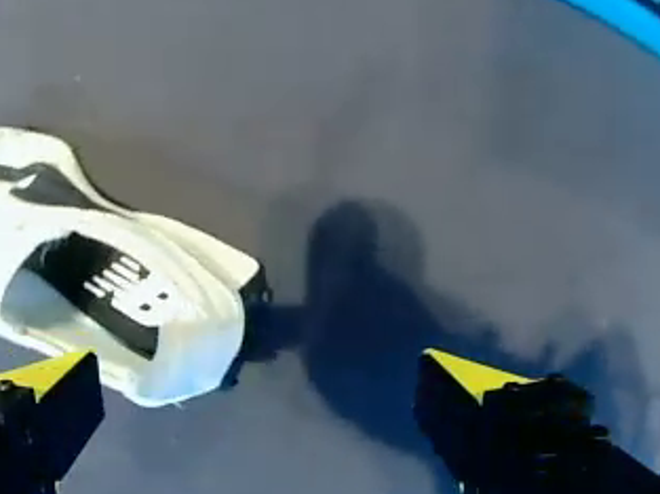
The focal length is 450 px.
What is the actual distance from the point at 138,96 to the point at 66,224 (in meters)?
0.13

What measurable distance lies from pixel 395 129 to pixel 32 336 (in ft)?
0.79

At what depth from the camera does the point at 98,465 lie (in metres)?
0.27

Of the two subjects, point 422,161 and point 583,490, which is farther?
point 422,161

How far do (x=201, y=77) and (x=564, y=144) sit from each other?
25.5 cm

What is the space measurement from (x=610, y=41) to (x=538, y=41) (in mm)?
76

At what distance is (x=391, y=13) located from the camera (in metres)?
0.27

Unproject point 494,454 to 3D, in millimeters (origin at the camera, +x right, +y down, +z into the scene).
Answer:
(31, 39, 72)

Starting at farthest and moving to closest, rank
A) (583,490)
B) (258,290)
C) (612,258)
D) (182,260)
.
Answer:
(612,258)
(258,290)
(182,260)
(583,490)

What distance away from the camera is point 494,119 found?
0.28 meters

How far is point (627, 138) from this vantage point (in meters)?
0.28

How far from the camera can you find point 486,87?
10.80 inches

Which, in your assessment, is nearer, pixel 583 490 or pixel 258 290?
pixel 583 490

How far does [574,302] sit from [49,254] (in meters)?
0.35

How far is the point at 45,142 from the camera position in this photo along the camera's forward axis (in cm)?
25.0

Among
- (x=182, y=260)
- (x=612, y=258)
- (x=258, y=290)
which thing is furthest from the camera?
(x=612, y=258)

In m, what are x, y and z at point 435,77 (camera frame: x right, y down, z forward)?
(0.072, -0.109, 0.272)

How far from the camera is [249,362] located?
10.80 inches

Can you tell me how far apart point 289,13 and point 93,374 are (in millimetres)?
253

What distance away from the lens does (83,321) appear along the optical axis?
22.4cm

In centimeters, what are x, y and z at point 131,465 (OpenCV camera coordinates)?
(-13.6, 16.4, 27.3)

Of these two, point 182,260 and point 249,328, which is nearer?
point 182,260

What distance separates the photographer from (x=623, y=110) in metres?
0.28
